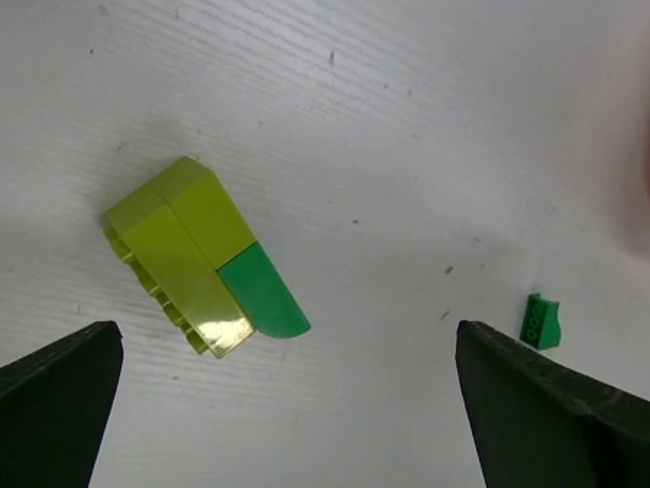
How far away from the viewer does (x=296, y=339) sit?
10.61 inches

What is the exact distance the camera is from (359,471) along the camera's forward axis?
321 mm

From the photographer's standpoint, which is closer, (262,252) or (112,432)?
(262,252)

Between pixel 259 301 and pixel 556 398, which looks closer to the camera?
pixel 556 398

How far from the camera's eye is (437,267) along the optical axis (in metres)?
0.30

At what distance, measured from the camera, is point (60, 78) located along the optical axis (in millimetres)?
188

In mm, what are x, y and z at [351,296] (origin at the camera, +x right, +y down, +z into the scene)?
(13, 26, 278)

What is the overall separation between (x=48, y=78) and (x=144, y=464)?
0.17 m

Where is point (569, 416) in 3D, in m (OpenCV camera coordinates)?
(0.037, 0.026, 0.085)

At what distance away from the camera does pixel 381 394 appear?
0.31 m

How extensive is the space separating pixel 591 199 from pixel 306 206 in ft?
0.65

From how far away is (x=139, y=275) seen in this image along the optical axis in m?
0.20

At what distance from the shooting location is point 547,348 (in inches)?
13.69

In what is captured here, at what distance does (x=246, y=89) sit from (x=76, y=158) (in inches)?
2.71

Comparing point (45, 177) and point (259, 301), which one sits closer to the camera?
point (45, 177)

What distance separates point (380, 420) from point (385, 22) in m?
0.21

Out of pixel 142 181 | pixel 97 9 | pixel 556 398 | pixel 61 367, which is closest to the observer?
pixel 556 398

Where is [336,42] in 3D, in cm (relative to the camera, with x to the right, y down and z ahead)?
(0.4, -8.2, 23.4)

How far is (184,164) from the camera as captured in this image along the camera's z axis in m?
0.21

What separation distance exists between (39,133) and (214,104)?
63mm

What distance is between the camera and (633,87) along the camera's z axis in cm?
33.6

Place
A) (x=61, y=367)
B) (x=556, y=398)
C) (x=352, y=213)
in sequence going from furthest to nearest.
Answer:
(x=352, y=213) → (x=61, y=367) → (x=556, y=398)

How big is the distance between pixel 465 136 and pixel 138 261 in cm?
17.2
